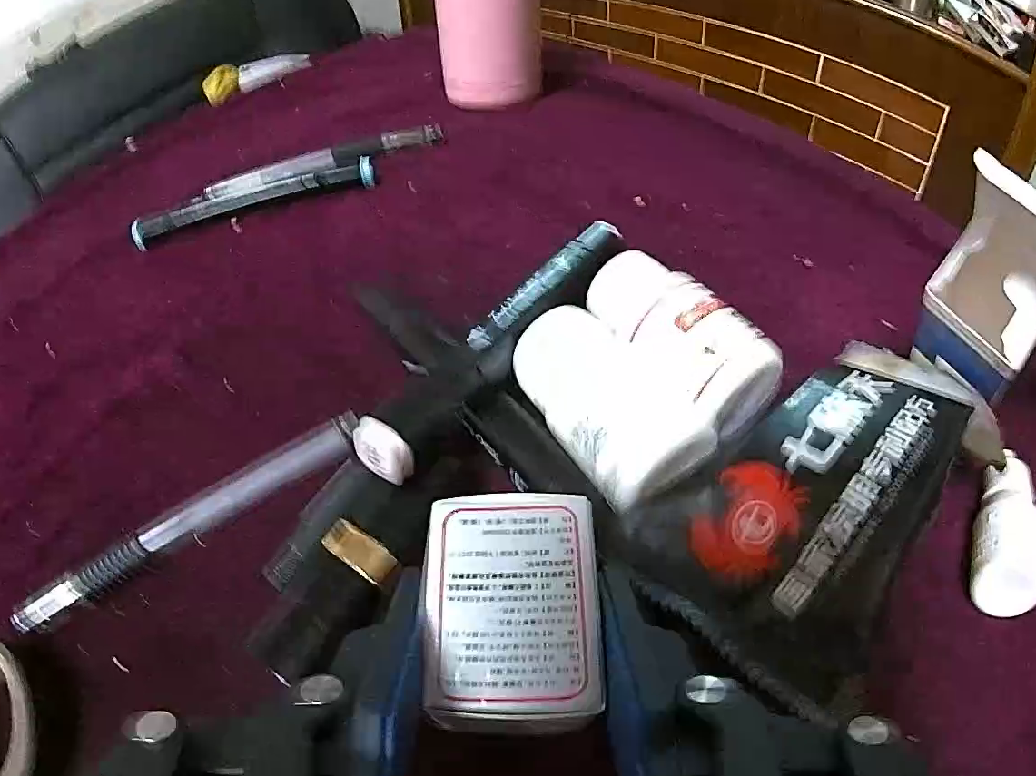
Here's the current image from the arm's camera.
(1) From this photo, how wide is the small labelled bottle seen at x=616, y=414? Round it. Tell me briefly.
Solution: I'd put it at 3 cm.
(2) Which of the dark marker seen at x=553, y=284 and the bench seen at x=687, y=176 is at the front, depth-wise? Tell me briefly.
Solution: The dark marker is closest.
